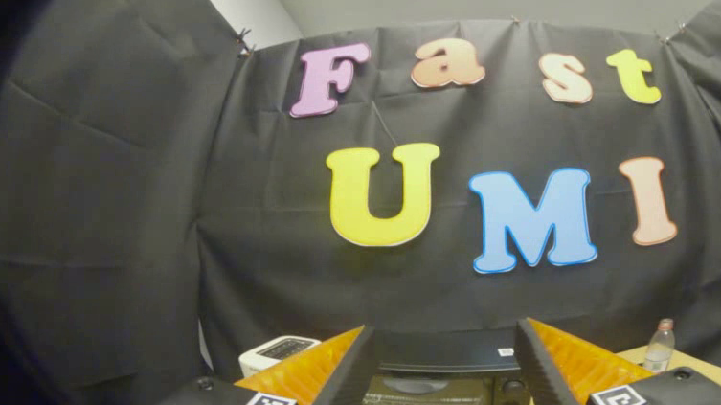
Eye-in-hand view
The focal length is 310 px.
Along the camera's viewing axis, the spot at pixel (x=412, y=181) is 886 millimeters out.
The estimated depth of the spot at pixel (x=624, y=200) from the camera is 667 millimeters.
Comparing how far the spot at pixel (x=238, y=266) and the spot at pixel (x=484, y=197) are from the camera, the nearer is the spot at pixel (x=484, y=197).
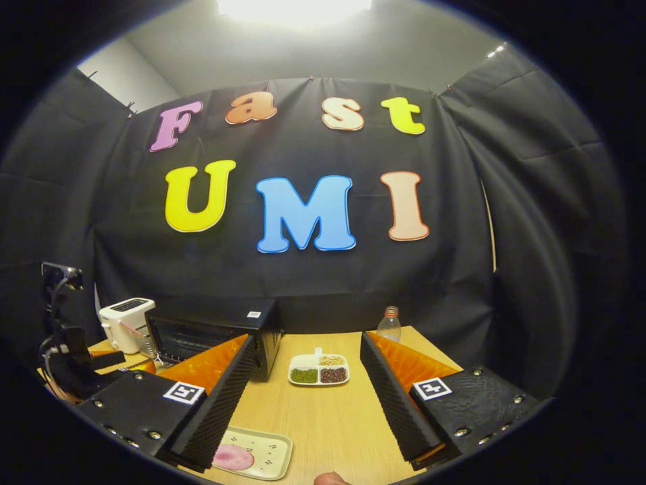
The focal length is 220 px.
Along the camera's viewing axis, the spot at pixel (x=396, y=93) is 836 millimeters out.
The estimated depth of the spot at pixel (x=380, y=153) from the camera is 775 millimeters.
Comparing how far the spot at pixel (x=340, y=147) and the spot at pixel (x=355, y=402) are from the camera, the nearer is the spot at pixel (x=355, y=402).
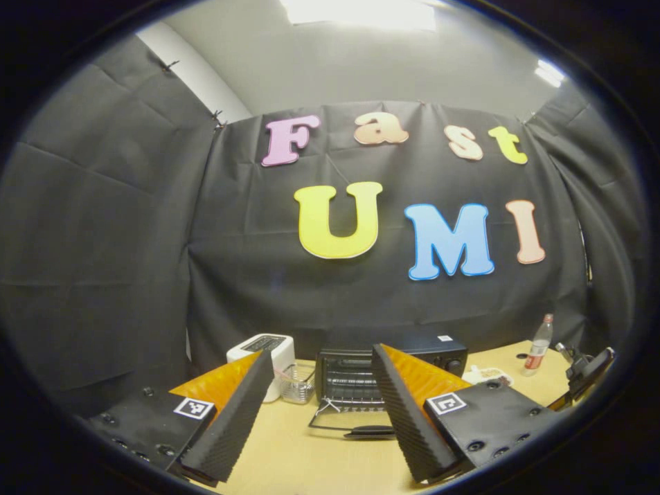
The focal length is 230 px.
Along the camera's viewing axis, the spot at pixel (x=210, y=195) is 958 millimeters out.
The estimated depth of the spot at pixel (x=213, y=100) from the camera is 1484 millimeters.
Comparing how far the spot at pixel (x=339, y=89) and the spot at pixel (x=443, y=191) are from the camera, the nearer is the spot at pixel (x=443, y=191).
